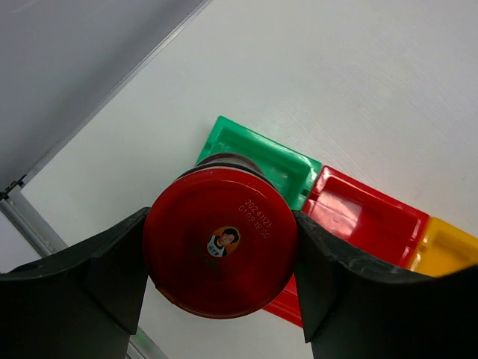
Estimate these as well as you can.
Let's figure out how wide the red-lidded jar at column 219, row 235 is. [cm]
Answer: 5.9 centimeters
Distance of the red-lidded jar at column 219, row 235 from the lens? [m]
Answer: 0.111 meters
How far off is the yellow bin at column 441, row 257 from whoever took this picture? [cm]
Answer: 36.2 centimeters
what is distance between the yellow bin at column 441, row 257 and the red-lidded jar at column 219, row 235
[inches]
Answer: 14.7 inches
